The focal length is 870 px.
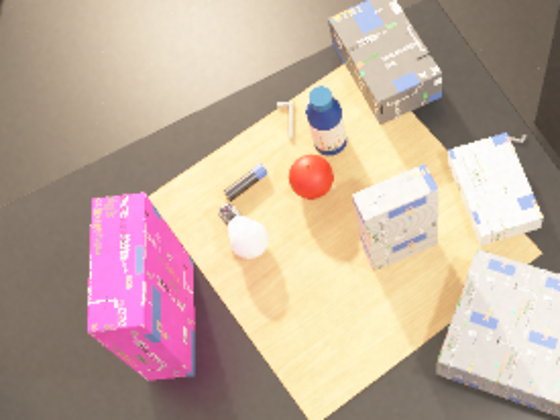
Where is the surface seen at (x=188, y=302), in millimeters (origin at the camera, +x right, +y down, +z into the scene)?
(-115, 117, 1104)

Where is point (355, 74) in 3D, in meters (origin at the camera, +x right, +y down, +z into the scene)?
(0.105, -0.188, 1.205)

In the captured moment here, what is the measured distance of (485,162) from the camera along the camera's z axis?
1.11 m

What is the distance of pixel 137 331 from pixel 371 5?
57.7 cm

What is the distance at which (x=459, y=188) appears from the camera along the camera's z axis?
1.13m

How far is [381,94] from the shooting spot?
114.8 cm

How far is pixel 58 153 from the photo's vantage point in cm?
201.0

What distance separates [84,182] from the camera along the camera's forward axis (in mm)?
1237

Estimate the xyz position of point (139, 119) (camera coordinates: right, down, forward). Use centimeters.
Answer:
(-31.8, -20.6, 201.5)

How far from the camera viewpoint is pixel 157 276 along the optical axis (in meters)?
0.98

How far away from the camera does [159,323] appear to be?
0.96 metres

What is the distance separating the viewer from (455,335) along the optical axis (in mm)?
995

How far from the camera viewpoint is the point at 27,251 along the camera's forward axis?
47.44 inches
